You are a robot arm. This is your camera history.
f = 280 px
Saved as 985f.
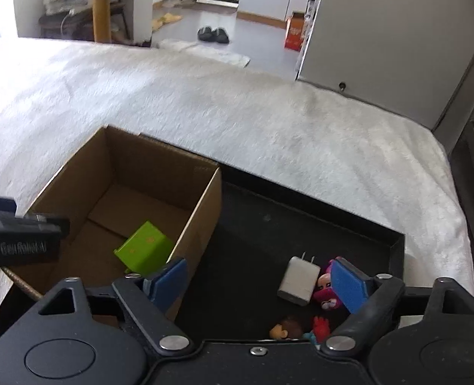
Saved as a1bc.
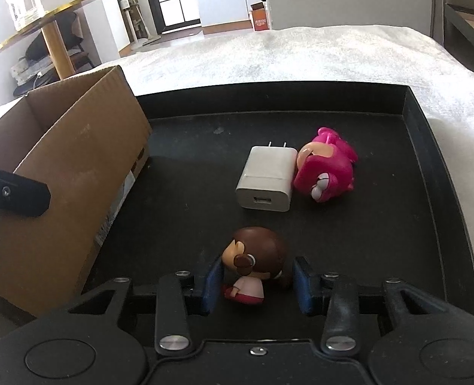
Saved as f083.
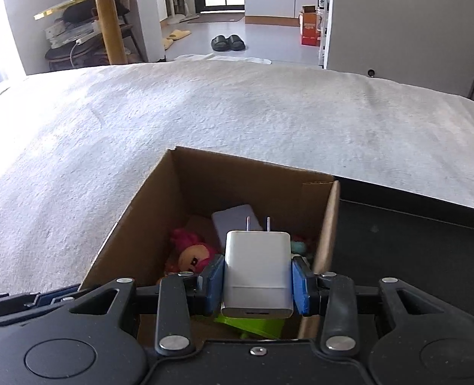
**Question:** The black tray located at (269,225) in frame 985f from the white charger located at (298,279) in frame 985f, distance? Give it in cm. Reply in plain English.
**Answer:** The distance separating the black tray located at (269,225) in frame 985f and the white charger located at (298,279) in frame 985f is roughly 8.7 cm.

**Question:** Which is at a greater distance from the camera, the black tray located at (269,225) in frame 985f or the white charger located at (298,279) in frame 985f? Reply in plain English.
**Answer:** Between the black tray located at (269,225) in frame 985f and the white charger located at (298,279) in frame 985f, the greater distance from the camera belongs to the black tray.

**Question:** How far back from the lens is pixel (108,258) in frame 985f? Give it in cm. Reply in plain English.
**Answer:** Relative to the camera, pixel (108,258) in frame 985f sits at a depth of 29.1 cm.

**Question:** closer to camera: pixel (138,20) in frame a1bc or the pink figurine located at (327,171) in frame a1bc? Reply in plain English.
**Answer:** Between pixel (138,20) in frame a1bc and the pink figurine located at (327,171) in frame a1bc, the one closer to the camera is the pink figurine located at (327,171) in frame a1bc.

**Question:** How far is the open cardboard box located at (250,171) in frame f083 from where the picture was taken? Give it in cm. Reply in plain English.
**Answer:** The distance between the camera and the open cardboard box located at (250,171) in frame f083 comes out to 23.4 cm.

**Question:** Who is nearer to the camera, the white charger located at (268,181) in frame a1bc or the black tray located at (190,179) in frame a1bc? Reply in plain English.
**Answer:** From the camera's viewpoint, the closer of the white charger located at (268,181) in frame a1bc and the black tray located at (190,179) in frame a1bc is the white charger.

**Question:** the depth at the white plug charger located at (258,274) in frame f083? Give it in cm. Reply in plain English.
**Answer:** The camera sees the white plug charger located at (258,274) in frame f083 at a depth of 12.3 cm.

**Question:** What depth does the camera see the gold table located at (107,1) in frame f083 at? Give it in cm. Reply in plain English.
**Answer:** The gold table located at (107,1) in frame f083 sits 76.2 cm from the camera.

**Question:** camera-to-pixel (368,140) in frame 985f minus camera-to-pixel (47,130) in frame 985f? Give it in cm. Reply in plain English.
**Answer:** The depth offset of pixel (368,140) in frame 985f relative to pixel (47,130) in frame 985f is 8.8 cm.

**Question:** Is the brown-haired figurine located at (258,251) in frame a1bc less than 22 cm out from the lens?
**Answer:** Yes

